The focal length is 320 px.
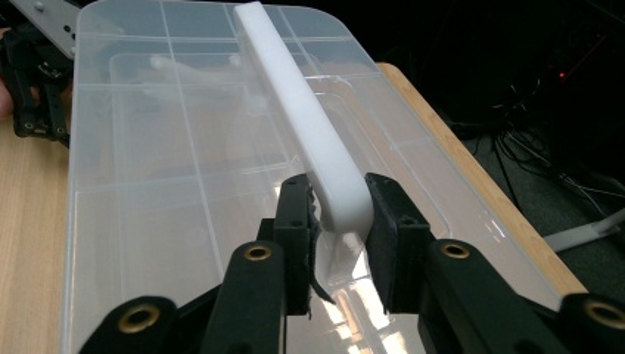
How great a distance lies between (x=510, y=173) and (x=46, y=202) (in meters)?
1.717

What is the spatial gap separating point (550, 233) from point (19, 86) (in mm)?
1668

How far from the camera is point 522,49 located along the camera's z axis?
4.171 ft

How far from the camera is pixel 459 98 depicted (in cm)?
153.9

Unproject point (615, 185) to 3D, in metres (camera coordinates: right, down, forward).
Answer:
(1.492, 0.034, 1.560)

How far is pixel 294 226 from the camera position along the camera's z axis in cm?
7.8

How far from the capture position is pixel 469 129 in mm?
1559

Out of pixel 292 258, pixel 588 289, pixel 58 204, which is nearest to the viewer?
pixel 292 258

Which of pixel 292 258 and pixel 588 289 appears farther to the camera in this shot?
pixel 588 289

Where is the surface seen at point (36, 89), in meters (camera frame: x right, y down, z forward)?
(-0.251, -0.081, 0.289)

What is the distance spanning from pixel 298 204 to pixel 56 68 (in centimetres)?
32.6

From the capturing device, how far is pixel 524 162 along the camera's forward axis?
1.593 m

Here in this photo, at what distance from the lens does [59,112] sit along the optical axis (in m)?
0.294

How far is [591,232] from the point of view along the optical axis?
1.341 meters

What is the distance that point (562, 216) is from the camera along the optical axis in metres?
1.410

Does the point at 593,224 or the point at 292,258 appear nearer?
the point at 292,258
